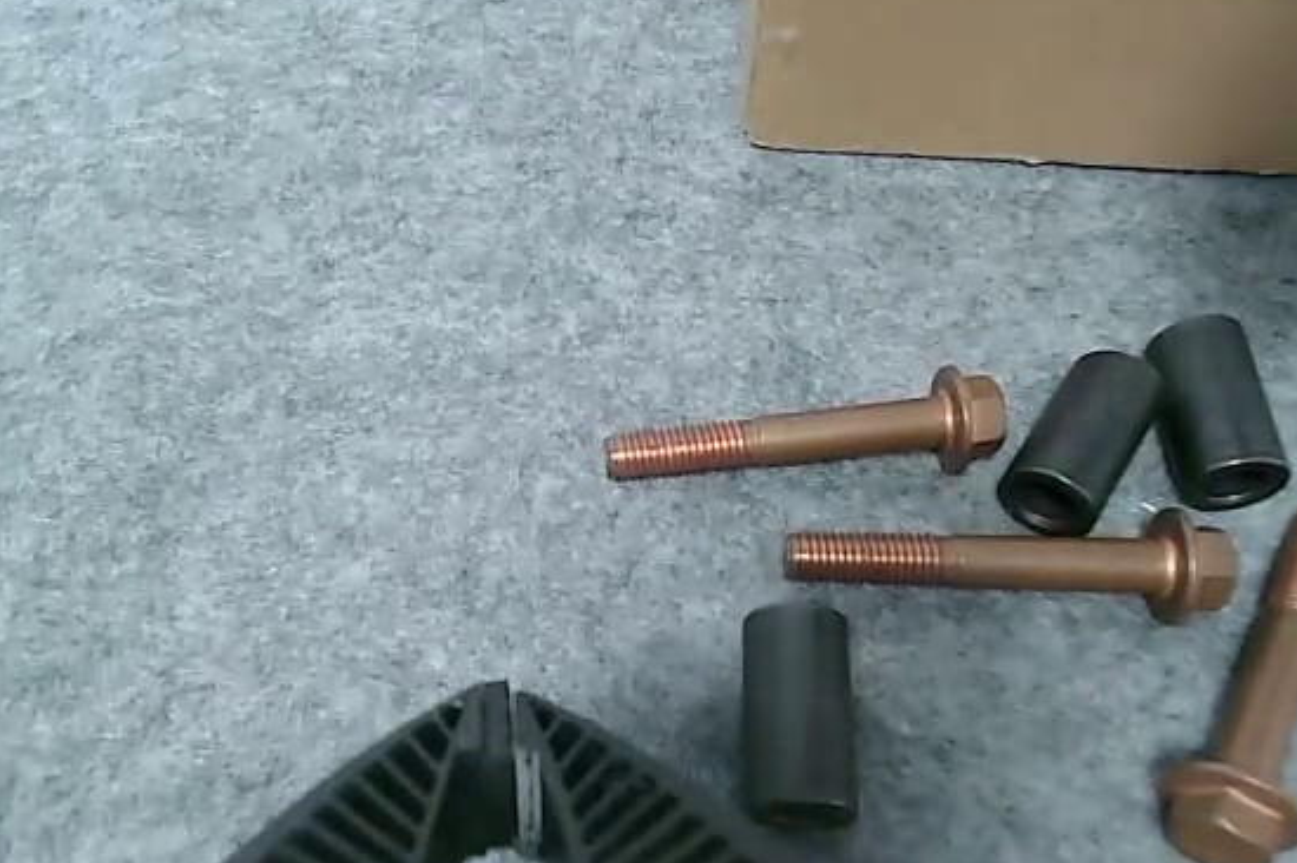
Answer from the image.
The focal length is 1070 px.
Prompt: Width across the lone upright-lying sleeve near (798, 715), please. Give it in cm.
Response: 1.5 centimeters

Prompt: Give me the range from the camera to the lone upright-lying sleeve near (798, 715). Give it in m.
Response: 0.141 meters

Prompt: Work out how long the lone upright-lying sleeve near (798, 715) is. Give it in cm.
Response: 2.9 centimeters

